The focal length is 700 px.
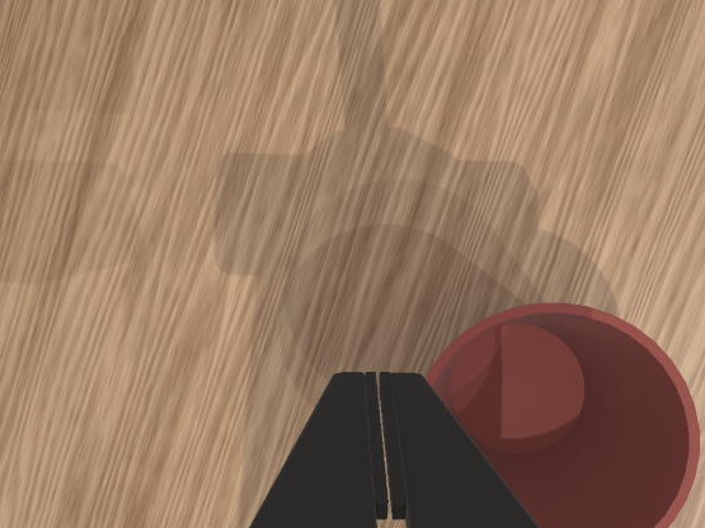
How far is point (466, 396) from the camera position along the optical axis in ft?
0.933

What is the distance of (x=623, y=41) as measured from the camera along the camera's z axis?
10.92 inches

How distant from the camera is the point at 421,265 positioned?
28.8 centimetres

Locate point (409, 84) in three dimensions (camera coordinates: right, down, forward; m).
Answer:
(0.023, -0.073, 0.285)

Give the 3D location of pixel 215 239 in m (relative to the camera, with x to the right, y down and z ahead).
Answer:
(-0.059, -0.011, 0.294)

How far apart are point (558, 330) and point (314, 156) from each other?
0.119 m

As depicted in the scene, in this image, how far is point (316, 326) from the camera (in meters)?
0.292

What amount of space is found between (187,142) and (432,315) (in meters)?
0.126

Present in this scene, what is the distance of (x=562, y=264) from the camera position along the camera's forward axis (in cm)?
28.3

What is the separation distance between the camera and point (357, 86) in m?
0.287

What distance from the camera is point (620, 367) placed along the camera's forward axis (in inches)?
9.47

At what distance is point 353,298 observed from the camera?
0.291 m

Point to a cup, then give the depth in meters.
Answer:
[577, 424], 0.279 meters

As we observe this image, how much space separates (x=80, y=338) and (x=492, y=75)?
0.207 m
